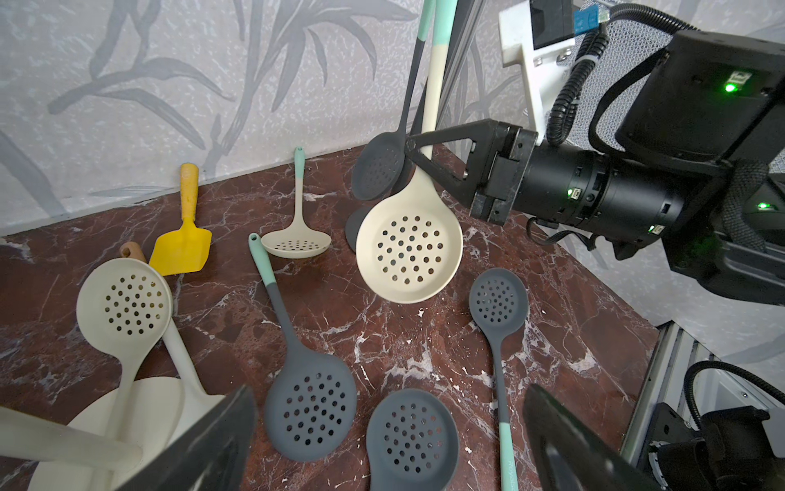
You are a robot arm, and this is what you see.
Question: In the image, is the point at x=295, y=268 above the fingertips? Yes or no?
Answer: Yes

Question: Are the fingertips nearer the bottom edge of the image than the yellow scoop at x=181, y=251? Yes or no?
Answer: Yes

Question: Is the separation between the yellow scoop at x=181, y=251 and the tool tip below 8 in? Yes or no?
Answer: No

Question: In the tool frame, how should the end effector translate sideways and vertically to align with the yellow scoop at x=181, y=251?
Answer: Left: 11.6 in, then down: 3.8 in

